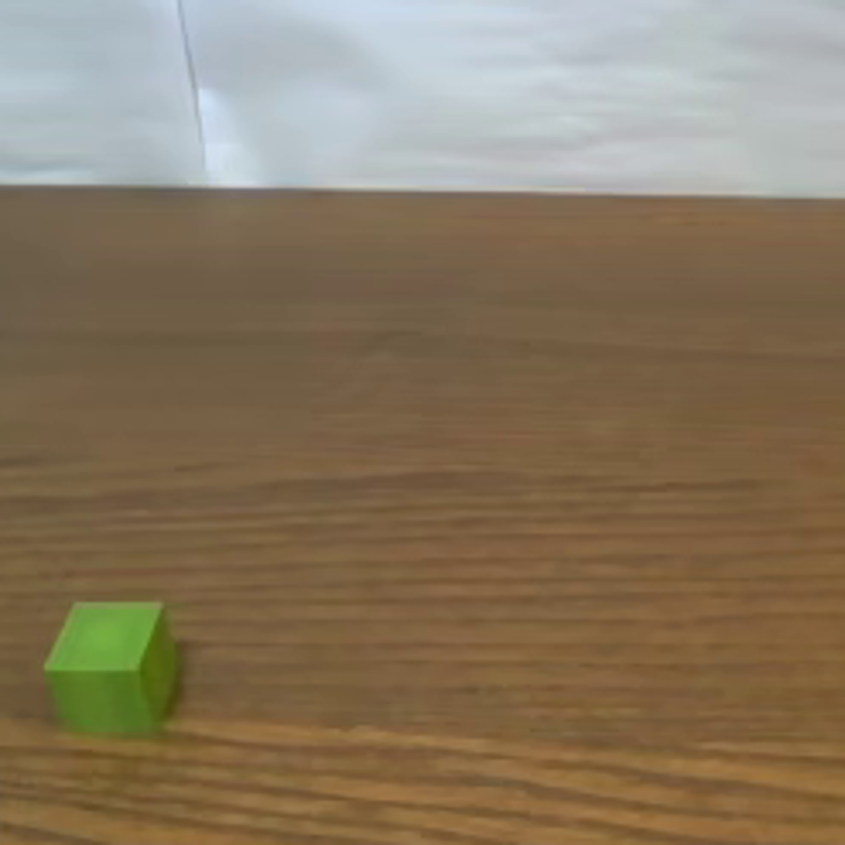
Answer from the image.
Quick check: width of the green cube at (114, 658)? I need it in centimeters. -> about 3.5 centimeters
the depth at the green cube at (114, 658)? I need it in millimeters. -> about 310 millimeters
